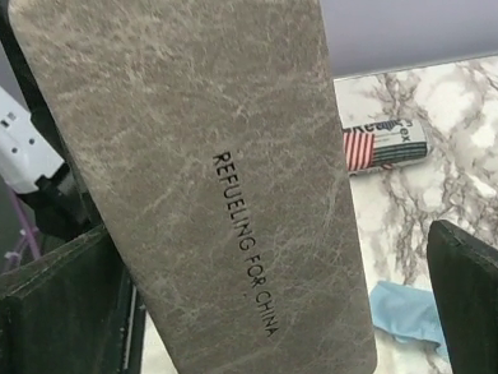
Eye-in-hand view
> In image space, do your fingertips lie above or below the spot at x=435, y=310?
above
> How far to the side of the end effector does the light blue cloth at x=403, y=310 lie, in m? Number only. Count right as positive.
+0.114
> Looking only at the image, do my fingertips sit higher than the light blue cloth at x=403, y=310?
yes
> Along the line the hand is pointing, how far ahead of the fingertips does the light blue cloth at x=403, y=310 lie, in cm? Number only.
13.6
